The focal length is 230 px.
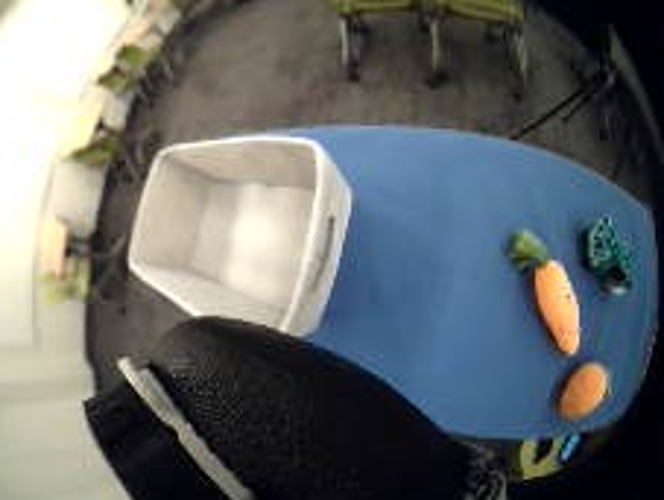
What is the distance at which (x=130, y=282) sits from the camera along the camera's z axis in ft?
4.859

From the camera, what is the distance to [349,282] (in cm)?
36.7

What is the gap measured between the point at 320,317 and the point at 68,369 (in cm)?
348.3

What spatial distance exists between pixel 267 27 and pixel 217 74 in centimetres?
66.1

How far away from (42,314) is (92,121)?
7.393ft

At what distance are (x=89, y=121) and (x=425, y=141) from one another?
230.8cm

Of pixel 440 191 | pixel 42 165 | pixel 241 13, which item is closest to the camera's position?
pixel 440 191

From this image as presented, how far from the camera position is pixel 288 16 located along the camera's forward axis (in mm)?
1384

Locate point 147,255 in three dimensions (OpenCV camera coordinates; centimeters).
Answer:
(-35.0, 2.2, 34.3)

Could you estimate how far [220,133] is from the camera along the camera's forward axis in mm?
1393

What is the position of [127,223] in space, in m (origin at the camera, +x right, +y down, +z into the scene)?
(-1.845, -0.202, 1.497)

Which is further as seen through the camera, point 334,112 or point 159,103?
point 159,103

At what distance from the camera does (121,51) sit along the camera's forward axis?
99.5 centimetres

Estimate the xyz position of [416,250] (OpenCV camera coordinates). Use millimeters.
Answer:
(126, 2, 347)

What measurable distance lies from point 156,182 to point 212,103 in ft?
5.514

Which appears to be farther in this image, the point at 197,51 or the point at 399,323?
the point at 197,51

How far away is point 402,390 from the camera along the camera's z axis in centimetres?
33.2

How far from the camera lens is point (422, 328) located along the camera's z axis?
0.335m

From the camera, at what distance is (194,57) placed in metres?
1.617

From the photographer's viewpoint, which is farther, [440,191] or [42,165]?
[42,165]

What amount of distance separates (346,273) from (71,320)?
3.211m

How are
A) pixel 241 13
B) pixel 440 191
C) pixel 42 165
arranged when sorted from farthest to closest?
1. pixel 241 13
2. pixel 42 165
3. pixel 440 191

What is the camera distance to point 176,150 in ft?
0.974
